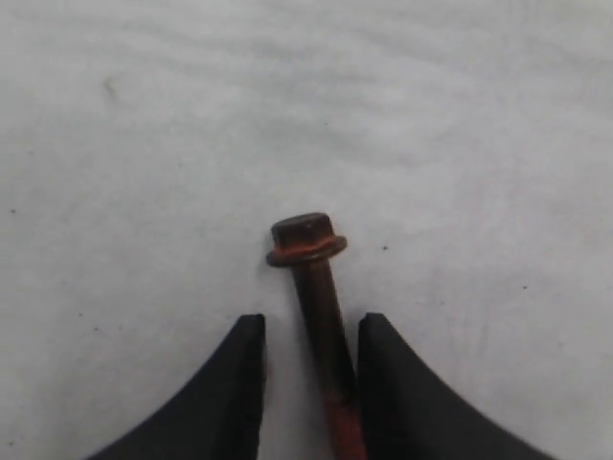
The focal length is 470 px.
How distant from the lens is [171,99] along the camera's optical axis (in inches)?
4.64

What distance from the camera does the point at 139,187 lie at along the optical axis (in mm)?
119

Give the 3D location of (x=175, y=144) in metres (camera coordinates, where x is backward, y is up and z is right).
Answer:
(-0.119, 0.017, -0.035)

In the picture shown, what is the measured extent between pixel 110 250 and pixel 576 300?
0.123m

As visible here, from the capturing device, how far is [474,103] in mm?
121

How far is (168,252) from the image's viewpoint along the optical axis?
0.121 metres

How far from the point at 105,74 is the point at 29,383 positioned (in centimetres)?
8.2

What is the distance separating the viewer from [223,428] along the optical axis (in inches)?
2.60

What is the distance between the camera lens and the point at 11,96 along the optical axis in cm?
11.7

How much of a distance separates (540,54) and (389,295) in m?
0.073

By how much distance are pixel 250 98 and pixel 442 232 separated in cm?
6.1

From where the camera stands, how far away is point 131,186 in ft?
0.391

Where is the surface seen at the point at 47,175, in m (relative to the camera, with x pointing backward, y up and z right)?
(-0.118, 0.009, -0.066)

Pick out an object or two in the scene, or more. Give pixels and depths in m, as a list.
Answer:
- rusty brown bolt (307,235): 0.104 m

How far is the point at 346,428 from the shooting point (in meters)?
0.109
